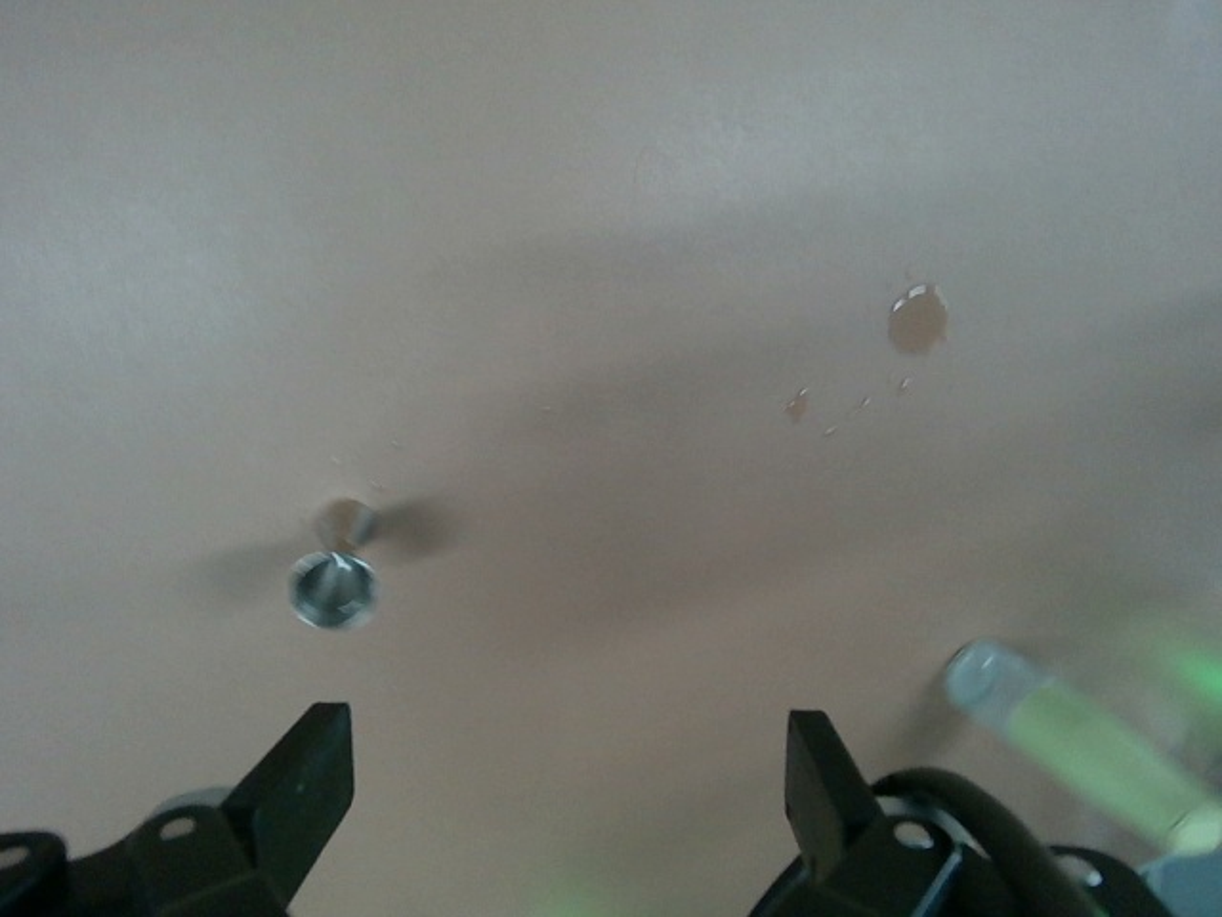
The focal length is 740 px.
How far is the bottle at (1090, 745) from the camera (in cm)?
63.4
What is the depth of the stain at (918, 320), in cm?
63.0
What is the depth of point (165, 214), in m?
0.45
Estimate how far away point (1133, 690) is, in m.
0.84
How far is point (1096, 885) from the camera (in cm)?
9.2
